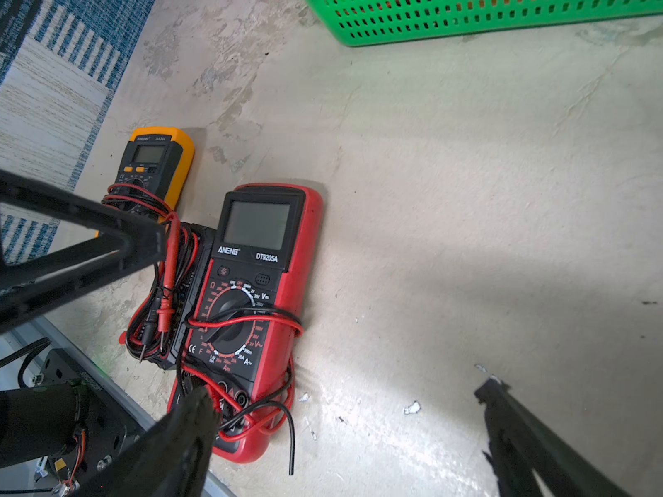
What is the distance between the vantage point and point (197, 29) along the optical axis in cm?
42.2

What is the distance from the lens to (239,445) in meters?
0.184

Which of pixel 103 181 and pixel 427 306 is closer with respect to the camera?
pixel 427 306

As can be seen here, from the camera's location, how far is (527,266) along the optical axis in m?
0.162

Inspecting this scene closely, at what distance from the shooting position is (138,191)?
30.8 centimetres

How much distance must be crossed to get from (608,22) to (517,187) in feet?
0.384

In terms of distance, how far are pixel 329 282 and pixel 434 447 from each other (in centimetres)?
12.1

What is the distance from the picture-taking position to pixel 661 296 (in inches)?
5.17

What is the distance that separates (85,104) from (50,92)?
4.5 centimetres

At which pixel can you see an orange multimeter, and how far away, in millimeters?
[157,162], 321 millimeters

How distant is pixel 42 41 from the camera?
47.3cm

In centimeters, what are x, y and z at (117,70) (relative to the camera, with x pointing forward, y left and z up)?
(55.5, 40.7, 31.8)

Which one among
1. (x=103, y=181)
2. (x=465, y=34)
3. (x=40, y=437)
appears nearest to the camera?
(x=465, y=34)

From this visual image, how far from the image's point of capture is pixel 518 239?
167mm

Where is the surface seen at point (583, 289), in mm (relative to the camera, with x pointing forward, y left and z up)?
(147, -140, -21)

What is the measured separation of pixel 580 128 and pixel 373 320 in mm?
175

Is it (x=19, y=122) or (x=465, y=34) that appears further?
(x=19, y=122)

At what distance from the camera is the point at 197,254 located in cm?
25.9
